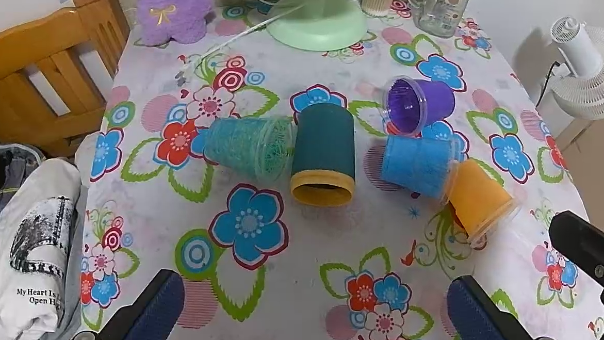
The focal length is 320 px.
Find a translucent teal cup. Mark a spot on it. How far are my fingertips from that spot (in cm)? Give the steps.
Where the fingertips would meet: at (312, 264), depth ≈ 13.1 cm
Translucent teal cup: at (249, 147), depth ≈ 31.1 cm
Forward = object depth - fingertip depth = 31.1 - 13.1 = 18.0 cm
Right of the fingertips ≈ -6.4 cm
Down from the fingertips ≈ -6.9 cm
Straight-line distance = sqrt(forward^2 + right^2 + down^2) = sqrt(18.0^2 + (-6.4)^2 + (-6.9)^2) = 20.3 cm
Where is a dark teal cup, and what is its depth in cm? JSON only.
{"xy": [324, 158], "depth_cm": 31.5}
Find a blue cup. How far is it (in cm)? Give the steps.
Position in the image: (419, 165)
Edges: (408, 190), (427, 137)
Apparent size = sqrt((427 - 408)^2 + (190 - 137)^2) = 56 px
Actual size ≈ 6.1 cm
Depth = focal length * actual size / apparent size = 320 * 6.1 / 56 = 34.9 cm
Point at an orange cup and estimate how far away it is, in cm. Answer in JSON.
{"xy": [484, 201], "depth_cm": 30.1}
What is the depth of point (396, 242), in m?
0.336
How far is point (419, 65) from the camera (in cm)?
46.9
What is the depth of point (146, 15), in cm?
41.0
